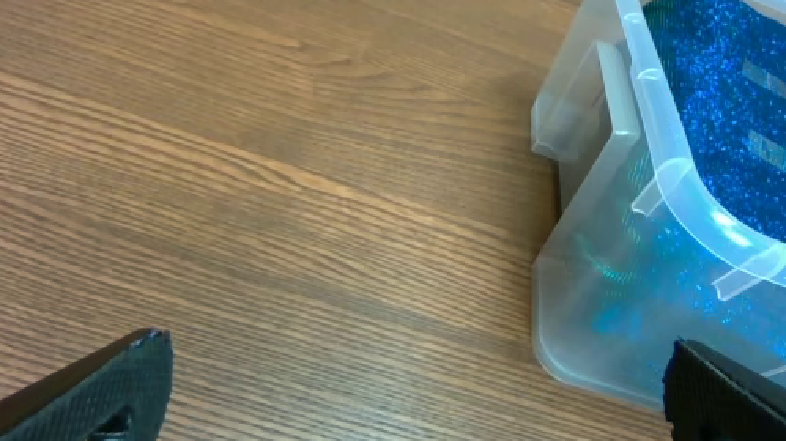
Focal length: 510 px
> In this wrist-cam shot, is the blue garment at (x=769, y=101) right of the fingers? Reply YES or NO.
YES.
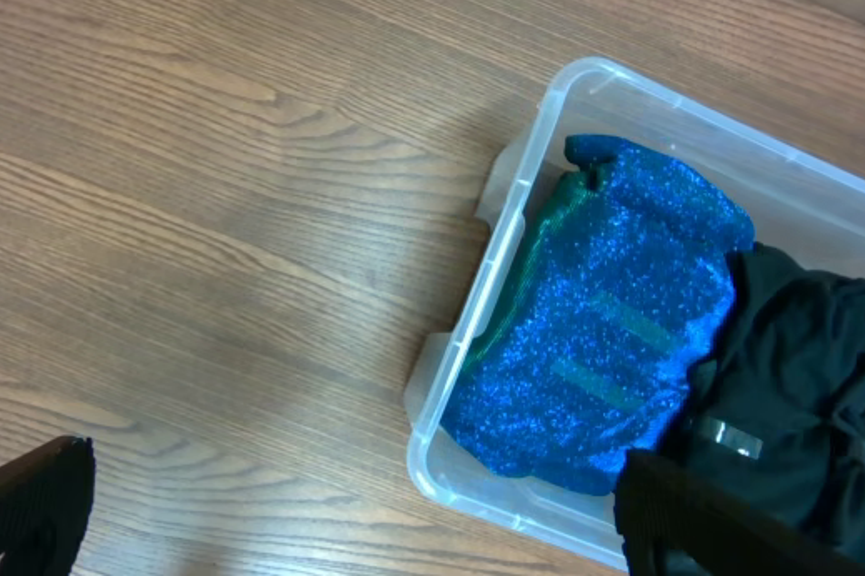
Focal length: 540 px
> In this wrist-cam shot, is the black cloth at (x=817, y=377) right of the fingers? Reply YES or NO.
YES.
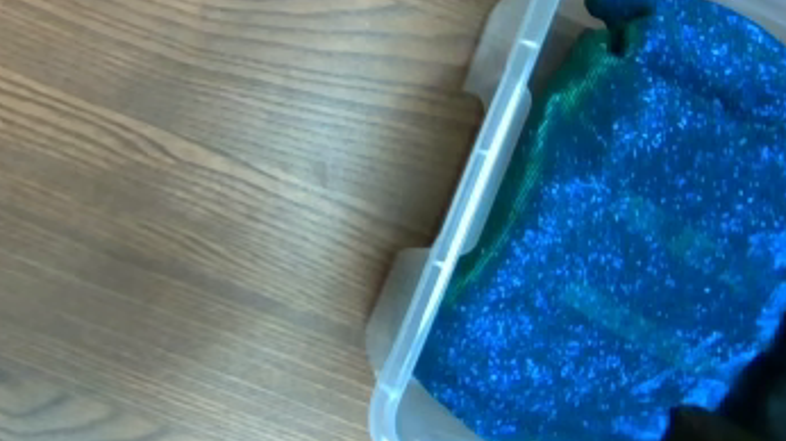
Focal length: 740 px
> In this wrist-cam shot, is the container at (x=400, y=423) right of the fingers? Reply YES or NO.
YES.
